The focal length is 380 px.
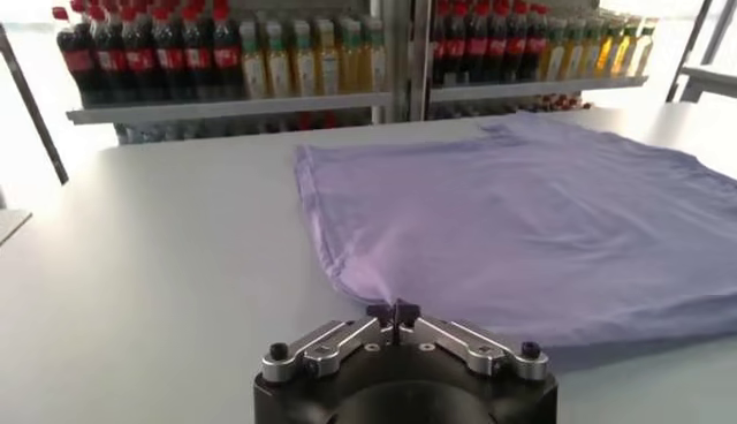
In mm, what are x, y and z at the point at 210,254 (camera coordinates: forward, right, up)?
(361, -151, -34)

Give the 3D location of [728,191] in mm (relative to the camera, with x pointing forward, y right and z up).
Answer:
(469, 448, 33)

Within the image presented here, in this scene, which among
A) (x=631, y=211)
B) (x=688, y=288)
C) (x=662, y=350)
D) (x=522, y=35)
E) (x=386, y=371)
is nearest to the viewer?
(x=386, y=371)

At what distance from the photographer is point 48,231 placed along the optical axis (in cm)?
39.2

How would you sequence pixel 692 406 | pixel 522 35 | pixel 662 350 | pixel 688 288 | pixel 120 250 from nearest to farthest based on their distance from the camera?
pixel 692 406 → pixel 662 350 → pixel 688 288 → pixel 120 250 → pixel 522 35

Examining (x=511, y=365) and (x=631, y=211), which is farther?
(x=631, y=211)

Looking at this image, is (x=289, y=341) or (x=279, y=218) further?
(x=279, y=218)

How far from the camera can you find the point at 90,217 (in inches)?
16.33

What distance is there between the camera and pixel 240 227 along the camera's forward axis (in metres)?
0.401

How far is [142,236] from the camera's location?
384 mm

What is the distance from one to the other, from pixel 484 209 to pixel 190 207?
0.336 m

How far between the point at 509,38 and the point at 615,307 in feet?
3.697

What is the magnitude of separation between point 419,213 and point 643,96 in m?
1.779

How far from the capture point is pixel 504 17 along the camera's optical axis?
3.825ft

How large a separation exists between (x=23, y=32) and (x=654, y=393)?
6.052 ft

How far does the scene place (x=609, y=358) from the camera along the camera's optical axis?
0.263 m

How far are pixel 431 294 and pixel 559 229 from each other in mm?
174

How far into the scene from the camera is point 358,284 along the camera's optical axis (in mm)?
323

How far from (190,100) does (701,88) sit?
1.559 meters

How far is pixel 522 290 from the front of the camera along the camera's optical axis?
12.55 inches

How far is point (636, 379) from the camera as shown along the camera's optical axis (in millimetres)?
250

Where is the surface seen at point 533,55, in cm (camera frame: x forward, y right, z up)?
(124.1, 54.3, 53.3)

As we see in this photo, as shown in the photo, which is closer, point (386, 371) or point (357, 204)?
point (386, 371)
